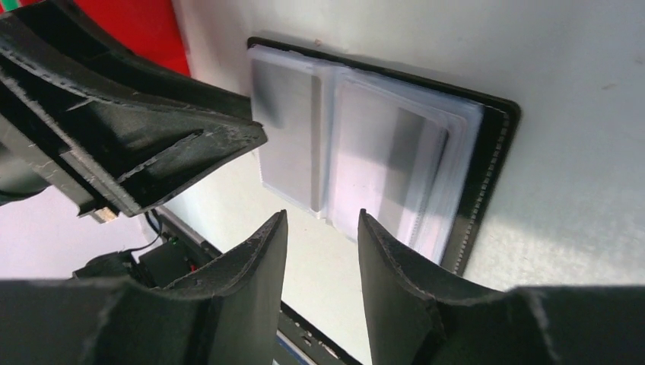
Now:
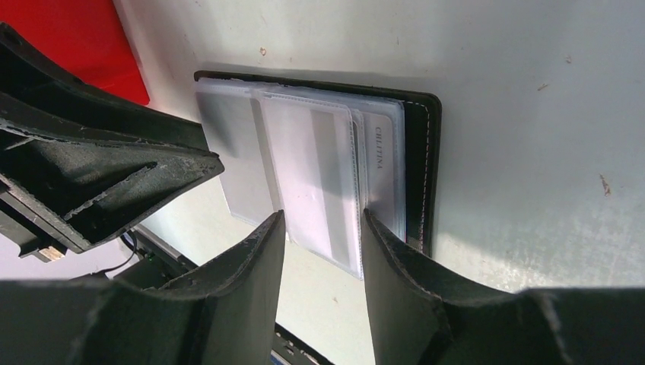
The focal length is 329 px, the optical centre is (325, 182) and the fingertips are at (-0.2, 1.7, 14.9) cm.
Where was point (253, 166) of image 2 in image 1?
[298, 139]
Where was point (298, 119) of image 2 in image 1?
[367, 105]
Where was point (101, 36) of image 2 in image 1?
[155, 22]
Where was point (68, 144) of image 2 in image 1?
[122, 106]
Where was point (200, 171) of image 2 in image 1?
[244, 140]
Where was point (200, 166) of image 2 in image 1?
[244, 135]
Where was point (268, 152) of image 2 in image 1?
[318, 128]
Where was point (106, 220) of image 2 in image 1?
[154, 187]
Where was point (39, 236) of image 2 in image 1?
[96, 197]
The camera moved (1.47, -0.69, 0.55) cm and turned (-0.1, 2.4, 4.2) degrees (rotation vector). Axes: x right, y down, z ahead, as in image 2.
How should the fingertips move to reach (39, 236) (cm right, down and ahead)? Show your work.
Same point in image 1: (96, 197)
Lens distortion: small
Corrected for the turn = (96, 197) rotated by (0.1, -2.4, -4.2) degrees = (77, 215)
Parallax in x = 77 - 39 = 38 px
Pixels from centre = 77 - 325 = -248 px
Depth = (focal length * move right - pixels from centre * move ahead) / parallax = (329 * 1.47 - (-248) * 0.55) / 38 = (483.63 - (-136.4)) / 38 = 620.03 / 38 = 16.3 cm
Right of the camera ≈ -14.4 cm
Down from the camera ≈ 2.7 cm
From the fingertips = (right, down, depth) - fingertips = (-14.4, 2.7, 16.3) - (-0.2, 1.7, 14.9) = (-14.2, 1.0, 1.4) cm
Would the fingertips close on that exact spot? no
